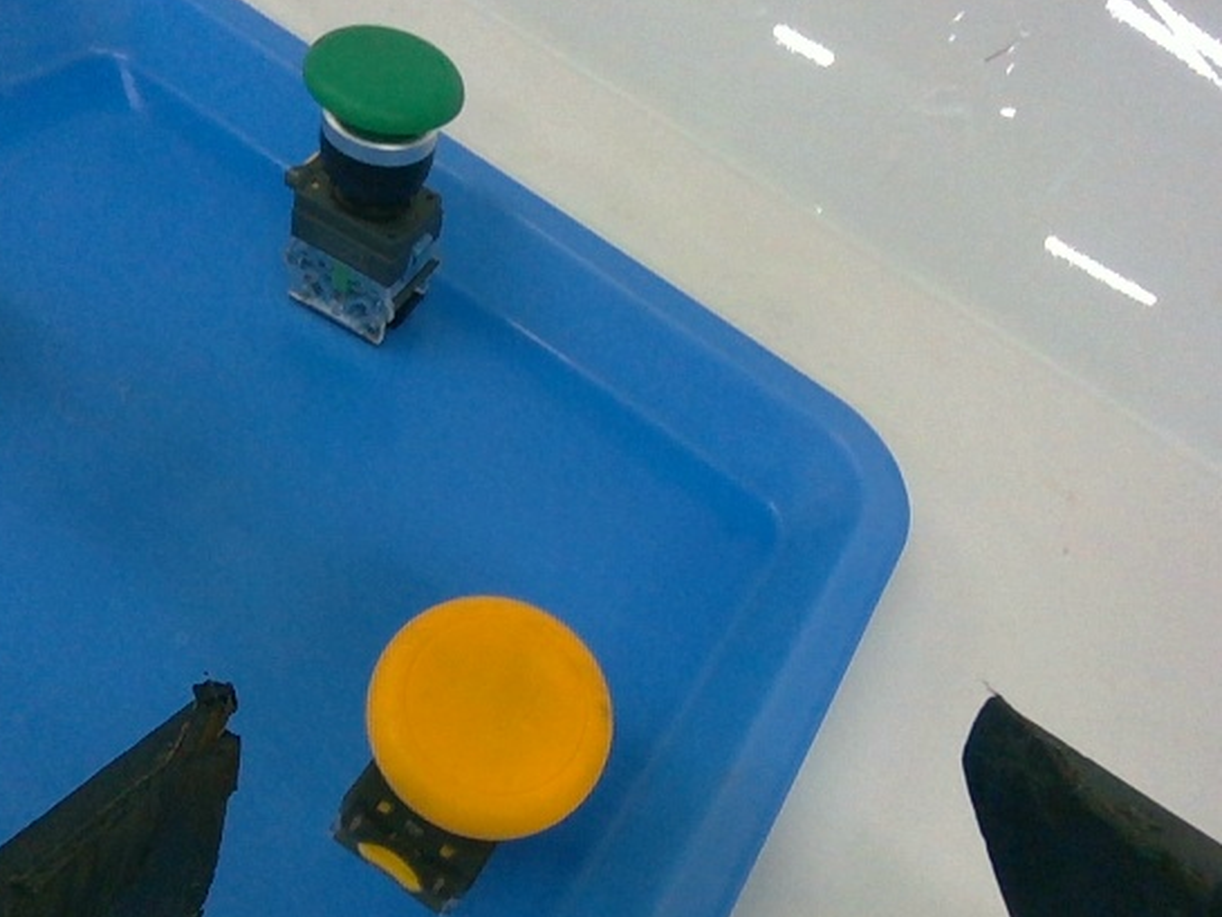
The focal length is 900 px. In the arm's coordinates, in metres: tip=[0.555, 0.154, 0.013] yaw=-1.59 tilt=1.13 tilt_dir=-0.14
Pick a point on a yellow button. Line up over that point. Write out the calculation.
Yellow button: at (485, 734)
Going straight down, the gripper lands at: (522, 816)
Offset right in the image ≈ -0.005 m
Offset up in the image ≈ 0.012 m
Image right, in the arm's axes = (cos(yaw), sin(yaw)) = (cos(-1.59), sin(-1.59)) = (-0.019, -1.000)
Image up, in the arm's axes = (-sin(yaw), cos(yaw)) = (1.000, -0.019)
Move = offset right × image right + offset up × image up = -0.005 × (-0.019, -1.000) + 0.012 × (1.000, -0.019) = (0.012, 0.005) m
New position = tip + move = (0.555, 0.154) + (0.012, 0.005) = (0.567, 0.159) m
Length of the move = √(0.012² + 0.005²) = 0.013 m
Lined up already (within 0.02 m)? 0.013 < 0.02, so yes
